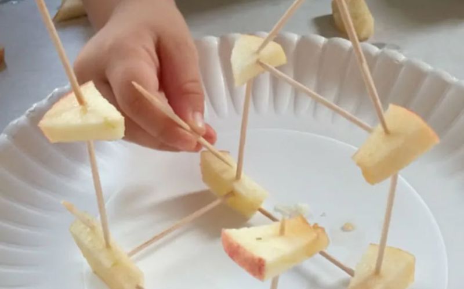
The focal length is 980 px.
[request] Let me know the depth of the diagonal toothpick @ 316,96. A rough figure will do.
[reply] 35 centimeters
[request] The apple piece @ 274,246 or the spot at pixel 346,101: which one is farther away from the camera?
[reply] The spot at pixel 346,101
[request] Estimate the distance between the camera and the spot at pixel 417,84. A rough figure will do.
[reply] 47 centimeters
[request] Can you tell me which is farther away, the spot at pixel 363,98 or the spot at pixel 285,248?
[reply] The spot at pixel 363,98
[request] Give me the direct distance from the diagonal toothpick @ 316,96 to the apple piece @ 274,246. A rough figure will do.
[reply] 6 centimeters
